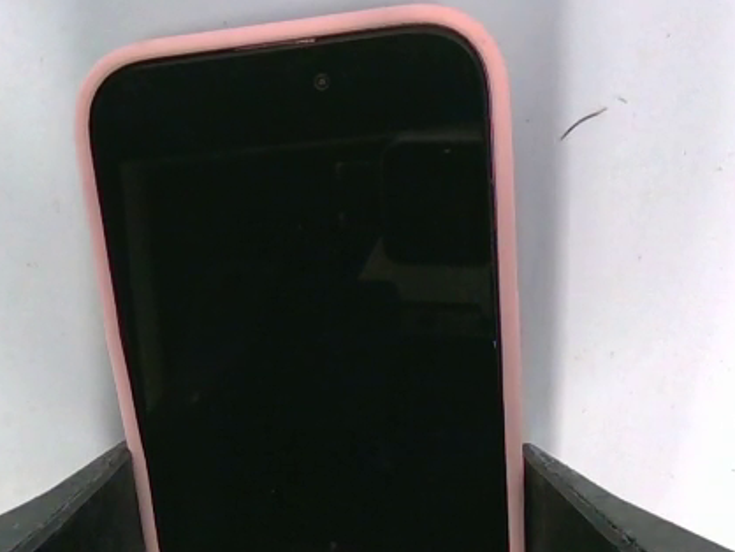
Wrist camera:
<question>depth of the pink-cased phone at (396, 16)
Report lengths in cm.</question>
<answer>The image puts the pink-cased phone at (396, 16) at a depth of 11.8 centimetres.</answer>
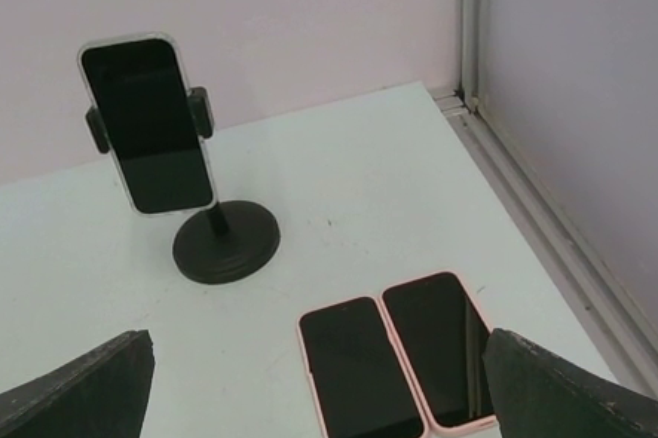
<question>depth of the pink-cased phone at (449, 432)
Report lengths in cm.</question>
<answer>The image puts the pink-cased phone at (449, 432) at a depth of 41.5 centimetres.</answer>
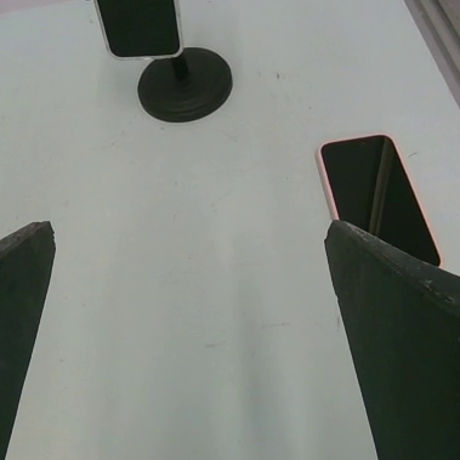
<question>depth of the round-based black stand at (185, 87)
Report lengths in cm.</question>
<answer>The image puts the round-based black stand at (185, 87) at a depth of 53.5 centimetres.</answer>
